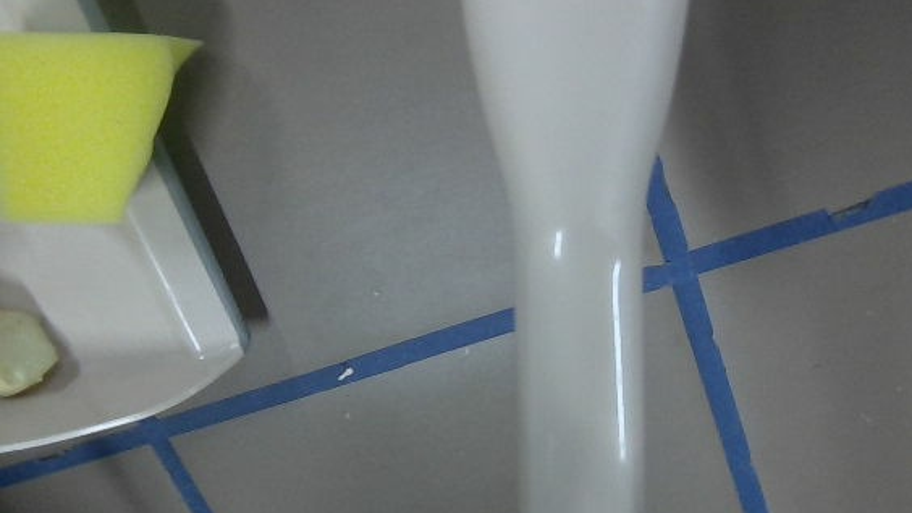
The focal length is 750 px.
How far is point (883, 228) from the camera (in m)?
0.27
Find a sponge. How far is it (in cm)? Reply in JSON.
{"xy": [84, 96], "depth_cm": 24.1}
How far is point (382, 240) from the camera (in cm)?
28.7
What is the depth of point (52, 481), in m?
0.35
